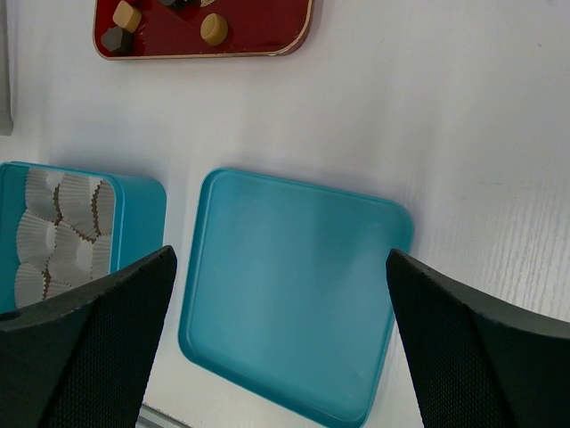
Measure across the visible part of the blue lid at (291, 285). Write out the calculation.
Physical size ≈ 18.7 cm
Edges: (267, 397), (313, 185)
Apparent size = √((313 - 267)² + (397 - 185)²) = 217 px
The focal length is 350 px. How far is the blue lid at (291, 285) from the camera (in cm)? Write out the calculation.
Distance = focal length · physical size / apparent size = 350 · 18.7 / 217 = 30.2 cm
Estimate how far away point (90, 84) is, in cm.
38.6
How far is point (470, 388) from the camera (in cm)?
8.2
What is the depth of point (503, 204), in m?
0.23
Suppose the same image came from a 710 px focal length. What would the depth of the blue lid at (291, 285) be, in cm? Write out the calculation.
Distance = focal length · physical size / apparent size = 710 · 18.7 / 217 = 61.2 cm
